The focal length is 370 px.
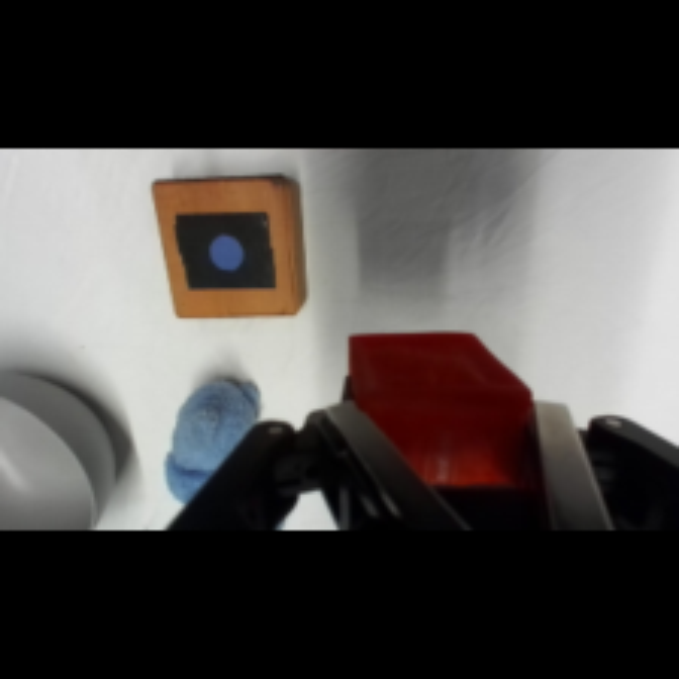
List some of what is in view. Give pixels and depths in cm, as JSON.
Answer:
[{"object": "blue cloth", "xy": [210, 431], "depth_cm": 25.1}, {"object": "counter", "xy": [577, 259], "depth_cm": 25.7}, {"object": "red cube", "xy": [441, 410], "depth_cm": 11.1}, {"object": "orange-brown block", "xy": [228, 247], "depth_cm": 23.6}]

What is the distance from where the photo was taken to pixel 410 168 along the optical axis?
0.810ft

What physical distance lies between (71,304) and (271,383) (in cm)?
17.3

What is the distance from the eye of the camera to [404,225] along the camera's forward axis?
0.849 ft

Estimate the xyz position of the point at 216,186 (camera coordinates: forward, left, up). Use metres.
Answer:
(0.224, 0.076, 0.097)

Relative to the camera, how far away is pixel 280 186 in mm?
222

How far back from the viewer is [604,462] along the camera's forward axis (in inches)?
4.11

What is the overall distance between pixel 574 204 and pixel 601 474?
0.690 ft

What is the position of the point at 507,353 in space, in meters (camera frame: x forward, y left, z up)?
(0.282, -0.128, -0.007)

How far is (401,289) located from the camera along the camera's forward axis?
273 millimetres

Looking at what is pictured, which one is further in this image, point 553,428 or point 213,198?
point 213,198

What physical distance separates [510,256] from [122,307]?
29.9 centimetres

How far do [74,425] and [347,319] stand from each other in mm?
225

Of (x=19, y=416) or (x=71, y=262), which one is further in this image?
(x=19, y=416)

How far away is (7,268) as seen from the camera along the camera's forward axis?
29.0cm

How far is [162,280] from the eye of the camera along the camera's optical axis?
284 millimetres

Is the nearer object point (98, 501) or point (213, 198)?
point (213, 198)

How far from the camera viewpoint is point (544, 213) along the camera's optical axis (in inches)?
9.83
